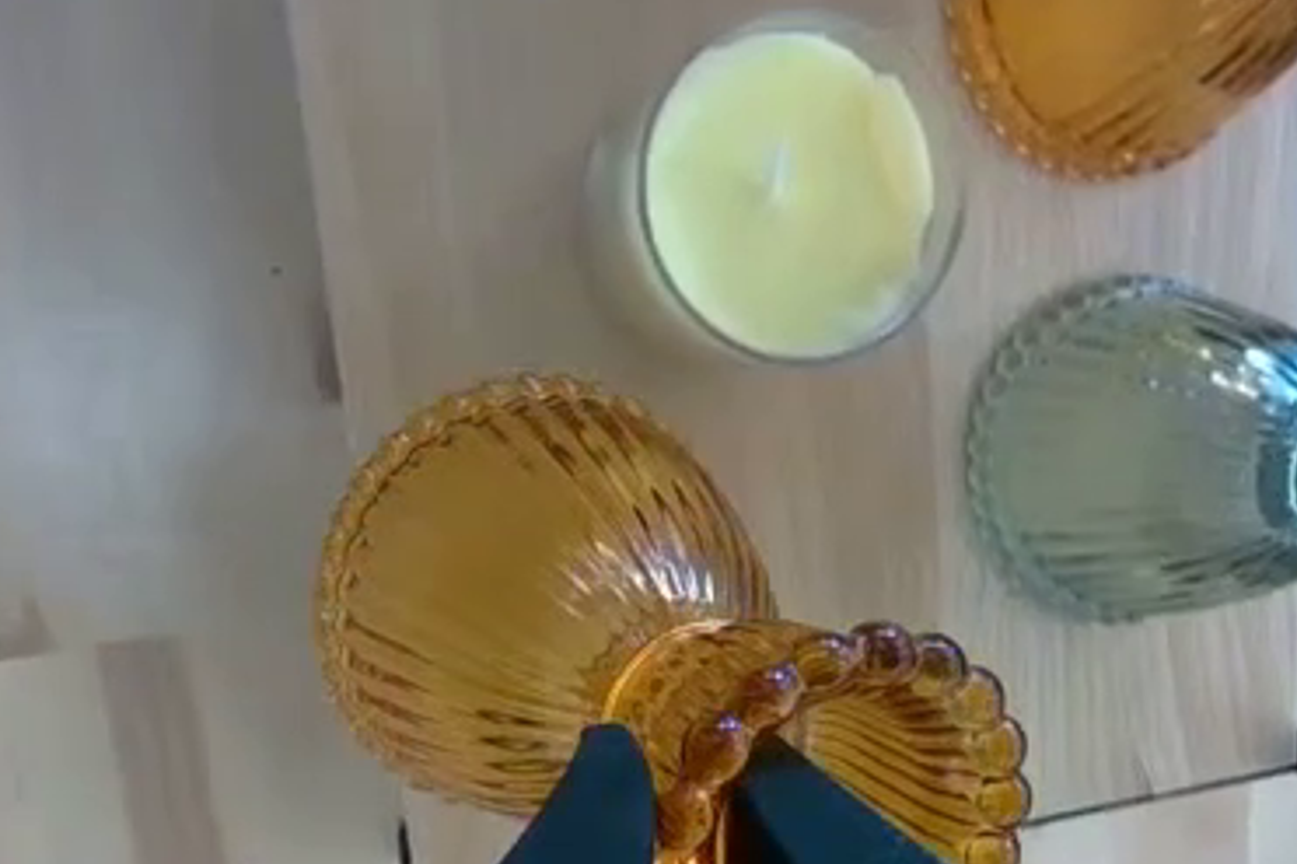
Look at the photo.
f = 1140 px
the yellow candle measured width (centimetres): 5.2
